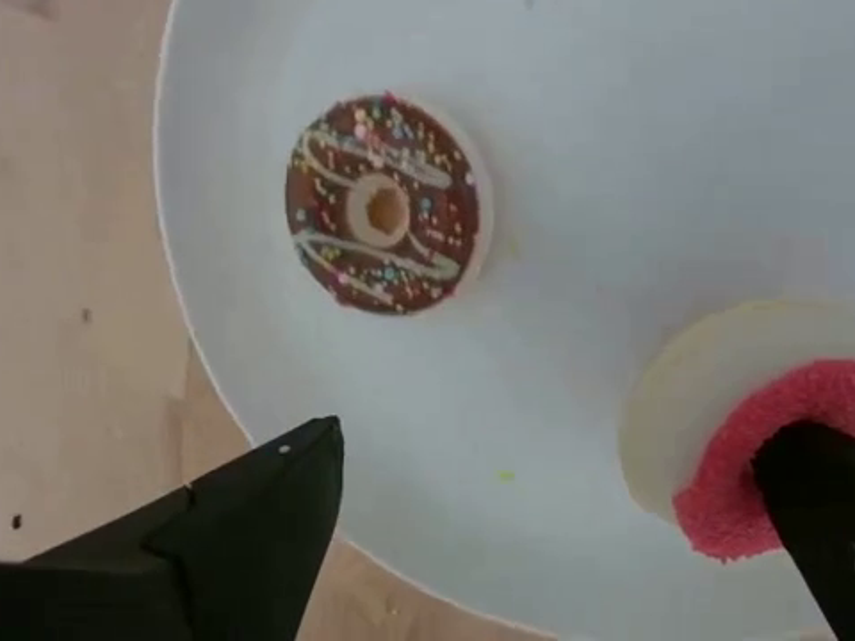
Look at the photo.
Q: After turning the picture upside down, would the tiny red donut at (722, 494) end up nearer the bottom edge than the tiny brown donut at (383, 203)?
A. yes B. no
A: B.
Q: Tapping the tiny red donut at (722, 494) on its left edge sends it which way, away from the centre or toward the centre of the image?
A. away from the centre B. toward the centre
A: A.
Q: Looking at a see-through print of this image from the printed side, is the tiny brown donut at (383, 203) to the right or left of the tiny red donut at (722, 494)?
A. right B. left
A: B.
